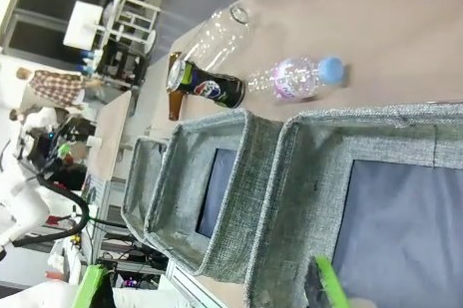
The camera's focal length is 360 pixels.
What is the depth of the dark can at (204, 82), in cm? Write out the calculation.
Actual size ≈ 13.9 cm
Edges: (170, 73), (244, 94)
Size in the image = √((244 - 170)² + (94 - 73)²) = 77 px
Distance = focal length × actual size / size in the image = 360 × 13.9 / 77 = 65.0 cm
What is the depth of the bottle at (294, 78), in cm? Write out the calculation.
Actual size ≈ 5.6 cm
Edges: (293, 58), (297, 100)
Size in the image = √((297 - 293)² + (100 - 58)²) = 42 px
Distance = focal length × actual size / size in the image = 360 × 5.6 / 42 = 48.0 cm
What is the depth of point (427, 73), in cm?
30.6
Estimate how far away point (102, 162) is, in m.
2.574
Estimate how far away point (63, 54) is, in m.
5.429
